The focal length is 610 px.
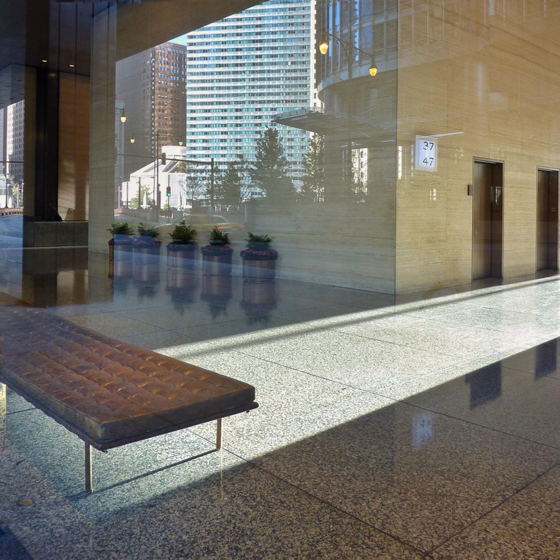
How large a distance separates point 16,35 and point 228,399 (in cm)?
877

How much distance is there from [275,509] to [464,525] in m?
0.79

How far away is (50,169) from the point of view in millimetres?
15820

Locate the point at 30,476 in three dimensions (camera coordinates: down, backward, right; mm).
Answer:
(961, -3000, -1221)

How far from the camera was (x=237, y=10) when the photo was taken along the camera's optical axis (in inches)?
422

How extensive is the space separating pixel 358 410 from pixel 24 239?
9124mm

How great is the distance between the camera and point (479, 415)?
3934 mm

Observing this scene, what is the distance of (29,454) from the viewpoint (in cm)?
326

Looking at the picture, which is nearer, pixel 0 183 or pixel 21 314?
pixel 21 314

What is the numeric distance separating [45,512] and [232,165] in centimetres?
892

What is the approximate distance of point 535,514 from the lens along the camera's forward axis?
8.63 ft

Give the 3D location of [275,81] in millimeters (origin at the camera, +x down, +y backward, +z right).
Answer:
(-3467, -10672, -73)

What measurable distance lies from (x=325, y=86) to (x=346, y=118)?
70 centimetres

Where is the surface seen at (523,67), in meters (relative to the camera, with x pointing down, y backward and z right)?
(-3.66, -10.54, 4.18)

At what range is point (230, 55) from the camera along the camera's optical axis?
10.7 meters

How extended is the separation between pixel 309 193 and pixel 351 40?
2.53 metres

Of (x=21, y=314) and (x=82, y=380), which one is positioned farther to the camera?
(x=21, y=314)

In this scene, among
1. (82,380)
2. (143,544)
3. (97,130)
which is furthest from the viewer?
(97,130)

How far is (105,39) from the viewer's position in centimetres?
1227

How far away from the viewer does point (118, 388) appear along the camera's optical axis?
3066 millimetres

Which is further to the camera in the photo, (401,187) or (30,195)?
(30,195)

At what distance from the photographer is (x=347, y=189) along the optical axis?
1003 cm

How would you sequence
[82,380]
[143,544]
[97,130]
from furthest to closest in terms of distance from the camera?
[97,130], [82,380], [143,544]
